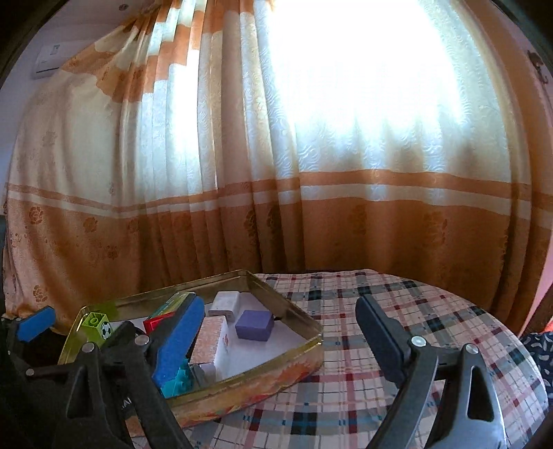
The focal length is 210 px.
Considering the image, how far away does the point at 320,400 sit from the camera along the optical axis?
0.15 metres

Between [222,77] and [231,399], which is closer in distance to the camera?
[231,399]

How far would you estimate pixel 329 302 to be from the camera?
30.7 cm

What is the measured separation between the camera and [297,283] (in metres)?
0.37

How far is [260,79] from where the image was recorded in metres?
0.49

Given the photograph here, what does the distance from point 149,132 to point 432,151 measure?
1.22 meters

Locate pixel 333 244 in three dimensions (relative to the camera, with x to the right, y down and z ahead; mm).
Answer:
(137, 15, 520)

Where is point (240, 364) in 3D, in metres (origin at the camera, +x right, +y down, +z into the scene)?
(-0.041, 0.135, 0.197)

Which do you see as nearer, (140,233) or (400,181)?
(400,181)

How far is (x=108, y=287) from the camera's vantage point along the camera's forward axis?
0.80m

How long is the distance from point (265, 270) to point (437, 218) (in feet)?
1.63

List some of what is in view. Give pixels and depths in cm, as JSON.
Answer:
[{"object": "plaid tablecloth", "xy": [432, 331], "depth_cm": 19.4}]

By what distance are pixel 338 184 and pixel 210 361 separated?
1.505ft

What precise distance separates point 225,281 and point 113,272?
0.94 meters

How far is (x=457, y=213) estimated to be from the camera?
33.4 centimetres

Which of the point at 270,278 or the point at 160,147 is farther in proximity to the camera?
the point at 160,147

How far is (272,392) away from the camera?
0.530ft

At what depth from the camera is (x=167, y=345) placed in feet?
0.23
